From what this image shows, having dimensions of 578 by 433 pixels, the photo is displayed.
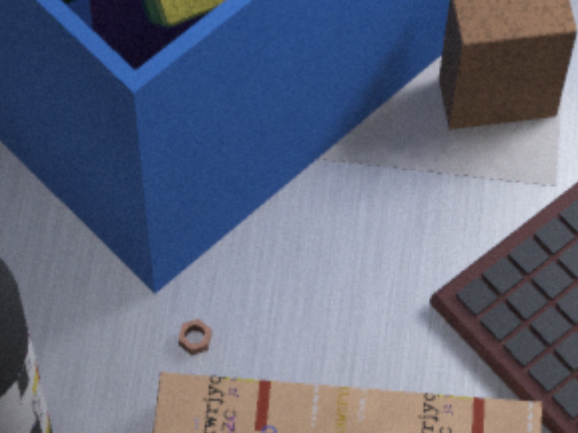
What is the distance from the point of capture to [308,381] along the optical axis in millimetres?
1164

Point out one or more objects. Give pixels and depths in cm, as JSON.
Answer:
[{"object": "box", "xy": [506, 53], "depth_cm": 116.2}]

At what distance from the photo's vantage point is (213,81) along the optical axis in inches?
41.09

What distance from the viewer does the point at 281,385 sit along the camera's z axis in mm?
1120

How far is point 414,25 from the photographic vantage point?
1.188m

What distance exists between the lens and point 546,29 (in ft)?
3.781

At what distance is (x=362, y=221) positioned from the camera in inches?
47.50

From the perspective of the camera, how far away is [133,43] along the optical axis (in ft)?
3.998
